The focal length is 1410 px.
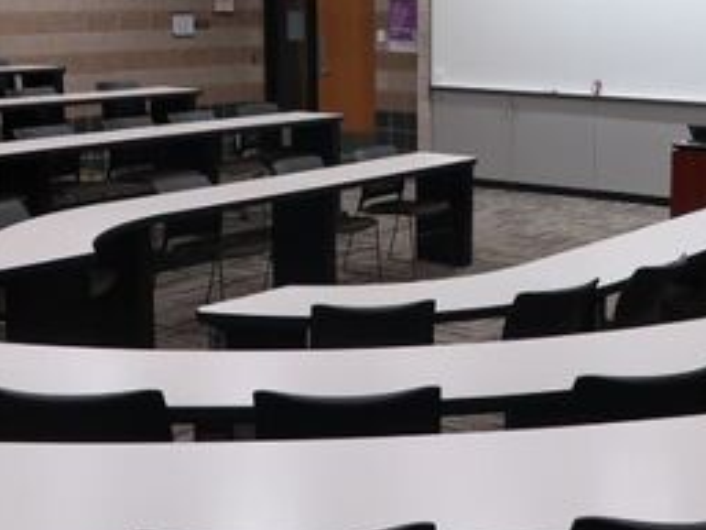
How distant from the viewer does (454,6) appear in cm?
1202

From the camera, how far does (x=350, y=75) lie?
14.1 meters

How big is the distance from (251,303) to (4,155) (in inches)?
139

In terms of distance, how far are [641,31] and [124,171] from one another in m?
4.21

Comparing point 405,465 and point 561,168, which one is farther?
point 561,168

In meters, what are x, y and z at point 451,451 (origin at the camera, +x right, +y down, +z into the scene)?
(0.19, 0.35, 2.69)

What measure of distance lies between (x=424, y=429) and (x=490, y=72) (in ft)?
29.3

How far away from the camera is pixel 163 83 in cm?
1368

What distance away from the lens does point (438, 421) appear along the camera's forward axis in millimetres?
3281

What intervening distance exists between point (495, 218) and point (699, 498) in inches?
320

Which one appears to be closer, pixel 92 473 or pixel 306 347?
pixel 92 473

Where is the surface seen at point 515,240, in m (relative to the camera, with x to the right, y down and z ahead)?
(1.11, -0.17, 9.65)

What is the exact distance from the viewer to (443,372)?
3.56 metres

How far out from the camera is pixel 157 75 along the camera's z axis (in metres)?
13.7

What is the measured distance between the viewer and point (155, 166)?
378 inches

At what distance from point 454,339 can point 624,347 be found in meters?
3.01

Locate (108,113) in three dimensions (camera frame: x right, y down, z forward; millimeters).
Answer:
(-1936, -1198, 11173)

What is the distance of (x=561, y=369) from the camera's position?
3.57 meters

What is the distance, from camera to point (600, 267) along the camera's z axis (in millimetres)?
5380

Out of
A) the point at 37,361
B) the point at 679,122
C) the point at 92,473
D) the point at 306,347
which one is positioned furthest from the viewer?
the point at 679,122

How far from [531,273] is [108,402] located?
2.38 meters

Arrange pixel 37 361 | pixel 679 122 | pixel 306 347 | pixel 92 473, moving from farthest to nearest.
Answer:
pixel 679 122 > pixel 306 347 > pixel 37 361 > pixel 92 473

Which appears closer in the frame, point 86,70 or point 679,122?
point 679,122
